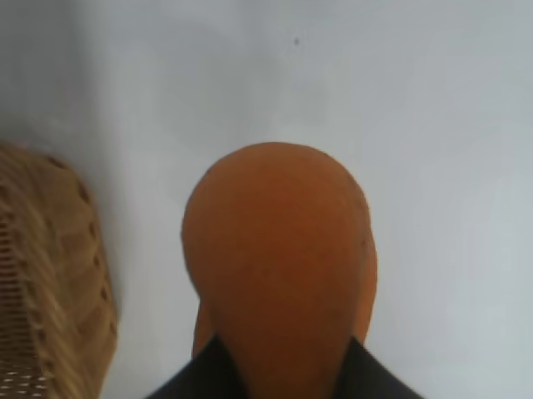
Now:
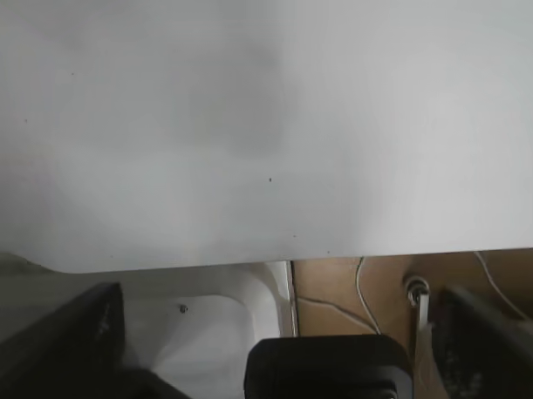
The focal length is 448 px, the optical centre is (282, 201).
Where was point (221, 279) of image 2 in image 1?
out of view
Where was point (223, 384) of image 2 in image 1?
out of view
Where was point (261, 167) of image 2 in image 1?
out of view
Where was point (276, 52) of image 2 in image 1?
out of view
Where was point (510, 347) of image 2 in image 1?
on the gripper
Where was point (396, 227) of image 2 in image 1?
out of view
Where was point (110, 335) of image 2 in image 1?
on the gripper
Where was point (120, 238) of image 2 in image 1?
out of view
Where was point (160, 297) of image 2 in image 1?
out of view
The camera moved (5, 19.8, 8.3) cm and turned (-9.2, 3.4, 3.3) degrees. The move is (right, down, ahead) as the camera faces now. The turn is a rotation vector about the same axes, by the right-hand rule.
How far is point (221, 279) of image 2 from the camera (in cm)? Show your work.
In image 1: out of view, so can't triangulate
Depth by eye ≈ 49.2 cm
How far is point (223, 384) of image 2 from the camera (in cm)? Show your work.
In image 1: out of view, so can't triangulate
Depth by eye ≈ 54.4 cm
